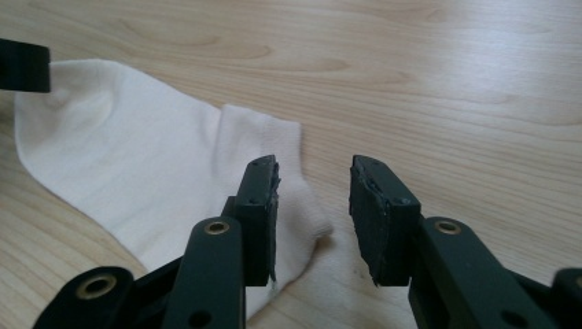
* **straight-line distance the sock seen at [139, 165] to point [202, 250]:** 112 millimeters
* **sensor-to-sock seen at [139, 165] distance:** 154 millimeters
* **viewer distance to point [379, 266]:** 73 millimeters
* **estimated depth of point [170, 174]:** 148 millimeters
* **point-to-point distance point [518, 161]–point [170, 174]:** 158 millimeters
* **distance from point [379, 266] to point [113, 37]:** 247 millimeters
